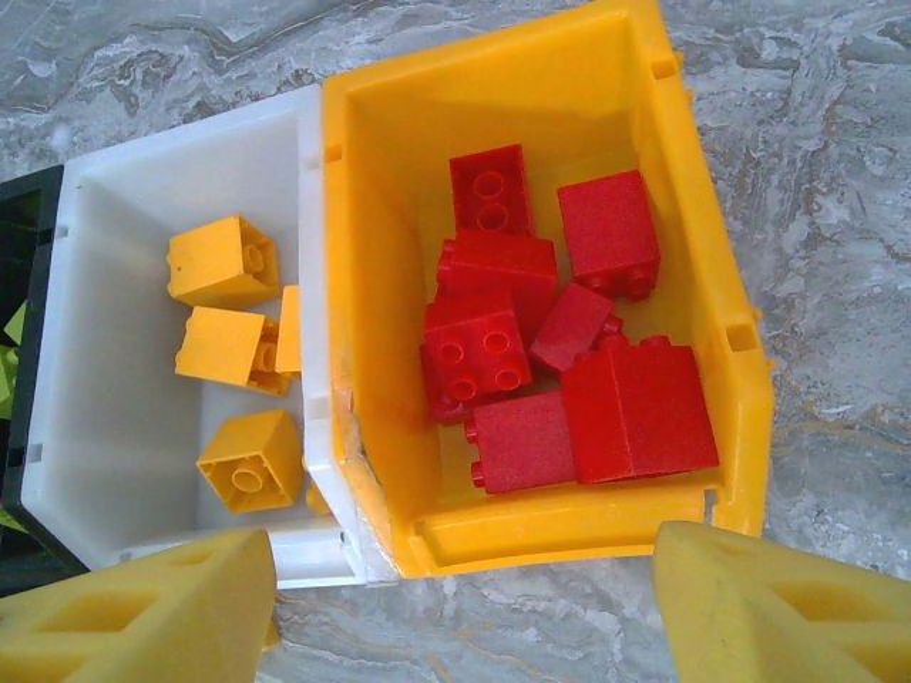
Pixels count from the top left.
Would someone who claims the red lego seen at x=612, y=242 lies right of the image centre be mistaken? No
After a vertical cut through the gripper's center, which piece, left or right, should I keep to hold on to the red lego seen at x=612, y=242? Right
